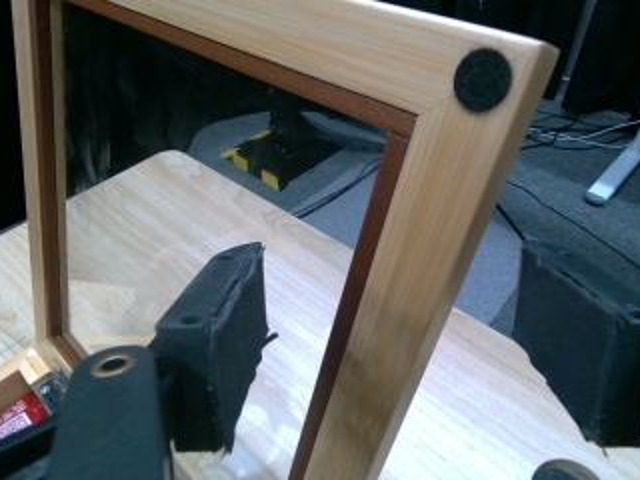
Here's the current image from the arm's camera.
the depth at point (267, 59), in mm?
111 mm or so.
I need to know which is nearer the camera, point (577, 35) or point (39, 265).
Going with point (39, 265).
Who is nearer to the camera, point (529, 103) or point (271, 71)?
Point (529, 103) is closer.
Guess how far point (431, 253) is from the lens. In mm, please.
I'd say 90 mm.
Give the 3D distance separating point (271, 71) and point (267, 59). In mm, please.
About 3 mm apart.
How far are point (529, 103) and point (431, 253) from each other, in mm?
Around 34 mm, point to point.
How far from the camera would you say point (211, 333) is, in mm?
It's about 70 mm away.
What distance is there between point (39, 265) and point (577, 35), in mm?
roughly 1984 mm
